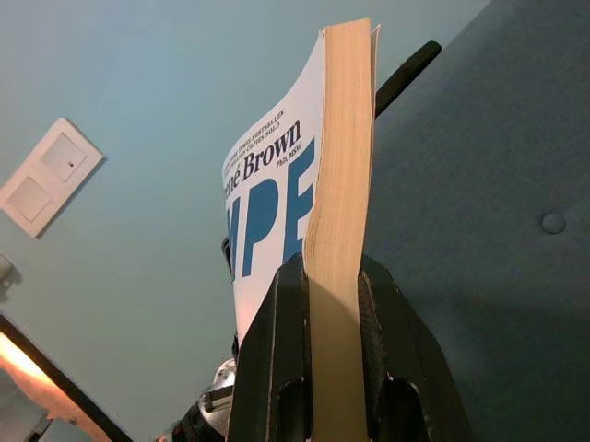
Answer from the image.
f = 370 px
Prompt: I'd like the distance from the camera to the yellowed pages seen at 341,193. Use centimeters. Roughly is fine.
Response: From the look of it, the yellowed pages seen at 341,193 are 10 cm from the camera.

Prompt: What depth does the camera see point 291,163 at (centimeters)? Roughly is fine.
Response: Point 291,163 is at a depth of 15 cm.

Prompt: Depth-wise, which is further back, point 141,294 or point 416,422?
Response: Of point 141,294 and point 416,422, the more distant from the viewpoint is point 141,294.

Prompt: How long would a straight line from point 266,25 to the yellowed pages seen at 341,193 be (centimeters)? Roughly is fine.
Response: From point 266,25 to the yellowed pages seen at 341,193 it is 49 cm.

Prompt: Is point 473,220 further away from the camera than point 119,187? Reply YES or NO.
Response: NO

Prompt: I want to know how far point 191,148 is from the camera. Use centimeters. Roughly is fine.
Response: Along the camera's viewing axis, point 191,148 is 55 cm out.

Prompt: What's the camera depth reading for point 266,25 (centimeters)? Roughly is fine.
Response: Point 266,25 sits 51 cm from the camera.

